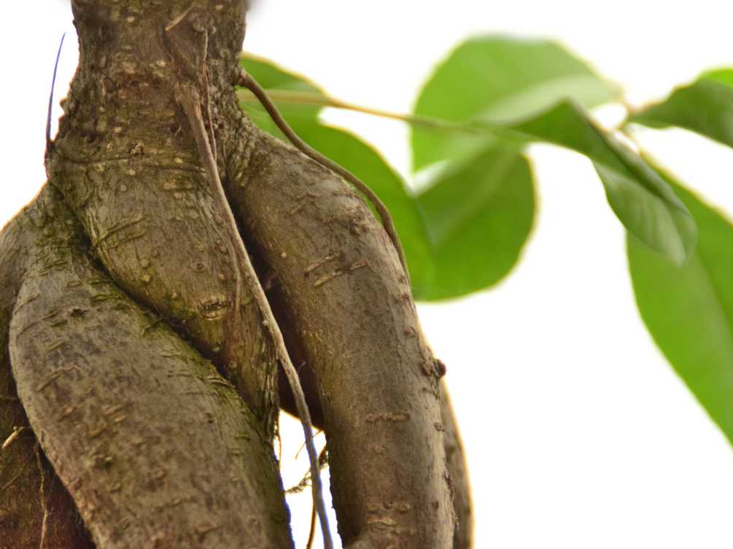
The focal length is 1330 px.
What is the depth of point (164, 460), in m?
0.176
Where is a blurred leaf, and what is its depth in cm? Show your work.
Location: (347, 159)
Endpoints: (247, 56), (432, 271)
Apparent size = sqrt((432 - 247)^2 + (271 - 56)^2) = 284 px
True size ≈ 5.4 cm
Depth = focal length * true size / apparent size = 1330 * 5.4 / 284 = 25.3 cm
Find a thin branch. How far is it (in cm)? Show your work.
Location: (378, 113)
Endpoints: (239, 95), (502, 131)
Apparent size = sqrt((502 - 239)^2 + (131 - 95)^2) = 265 px
True size ≈ 4.7 cm
Depth = focal length * true size / apparent size = 1330 * 4.7 / 265 = 23.6 cm
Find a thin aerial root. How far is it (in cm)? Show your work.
Location: (327, 165)
Endpoints: (242, 71), (408, 278)
Apparent size = sqrt((408 - 242)^2 + (278 - 71)^2) = 265 px
True size ≈ 4.0 cm
Depth = focal length * true size / apparent size = 1330 * 4.0 / 265 = 20.1 cm
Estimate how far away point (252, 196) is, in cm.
19.7
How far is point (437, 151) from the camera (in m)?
0.314
